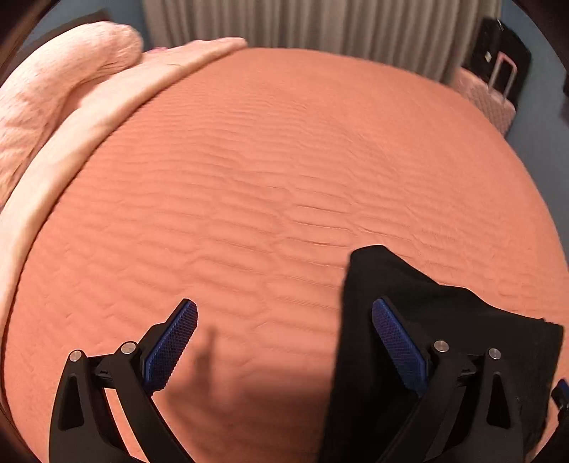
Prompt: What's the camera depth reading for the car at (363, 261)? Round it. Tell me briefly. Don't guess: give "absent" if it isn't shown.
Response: absent

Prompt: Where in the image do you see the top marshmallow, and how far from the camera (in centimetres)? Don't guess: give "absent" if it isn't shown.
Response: absent

Prompt: In three-dimensional space, how far apart are point (257, 223) and the salmon-orange bedspread at (270, 171)? Round it. Tell me briefly. Don't guess: give "absent" if it isn't shown.
Response: Roughly 7 centimetres.

